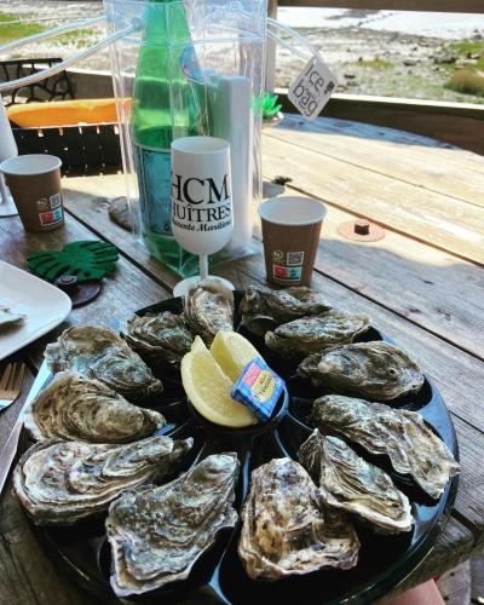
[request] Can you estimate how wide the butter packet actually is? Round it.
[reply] Approximately 3 centimetres.
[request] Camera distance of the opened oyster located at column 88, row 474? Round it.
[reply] Approximately 48 centimetres.
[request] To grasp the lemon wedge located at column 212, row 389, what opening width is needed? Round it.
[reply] Approximately 3 centimetres.
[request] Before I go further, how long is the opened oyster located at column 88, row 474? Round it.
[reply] Approximately 10 centimetres.
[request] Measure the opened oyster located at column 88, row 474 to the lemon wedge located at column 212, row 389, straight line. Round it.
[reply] Approximately 10 centimetres.
